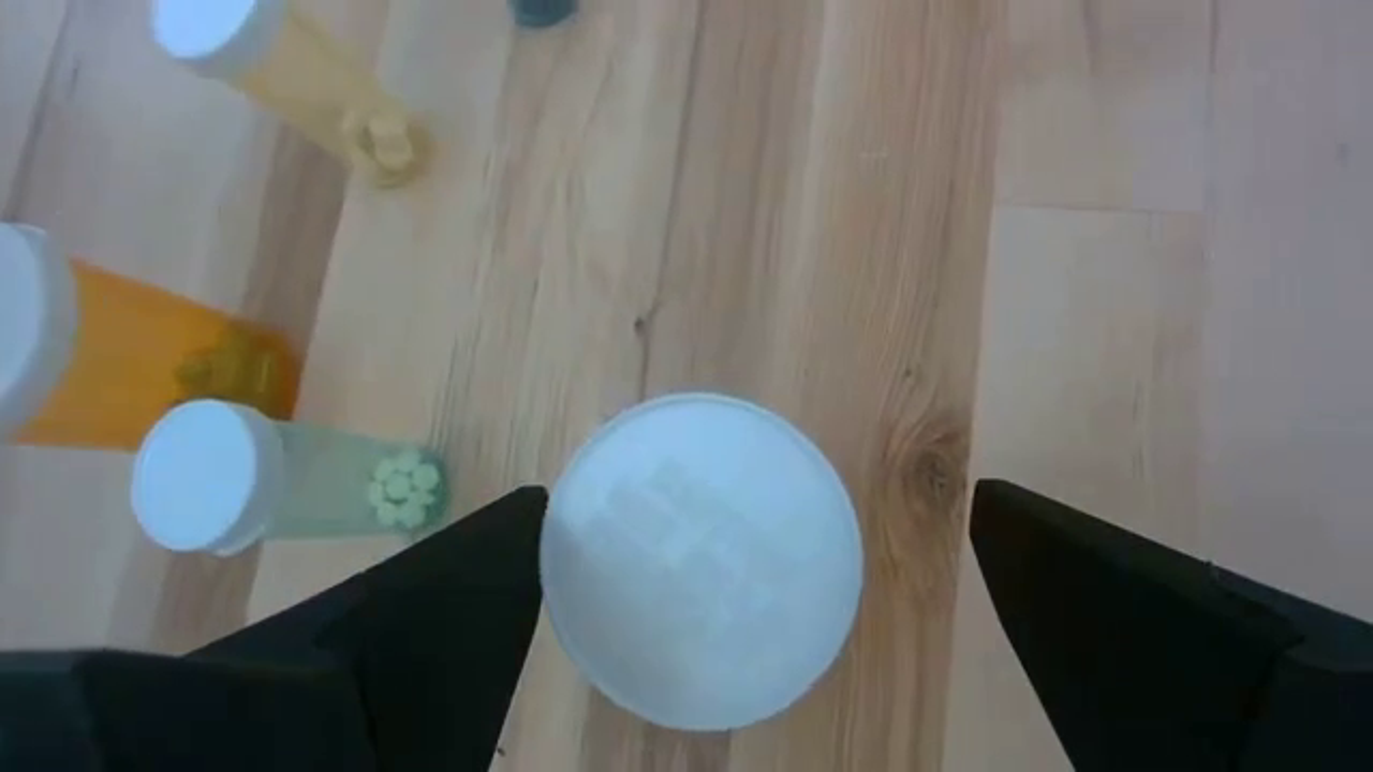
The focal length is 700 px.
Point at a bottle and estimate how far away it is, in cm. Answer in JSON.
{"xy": [249, 479], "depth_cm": 11.8}
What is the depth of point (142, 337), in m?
0.15
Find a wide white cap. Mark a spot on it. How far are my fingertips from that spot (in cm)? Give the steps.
Where the fingertips would meet: at (757, 514), depth ≈ 11.0 cm
Wide white cap: at (35, 271), depth ≈ 12.9 cm
Ahead = object depth − fingertip depth = 12.9 − 11.0 = 1.9 cm
Right of the fingertips ≈ -13.4 cm
Down from the fingertips ≈ -4.2 cm
Total distance = √(ahead² + right² + down²) = √(1.9² + (-13.4)² + (-4.2)²) = 14.2 cm
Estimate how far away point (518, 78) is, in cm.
19.5
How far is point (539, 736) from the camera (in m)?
0.16
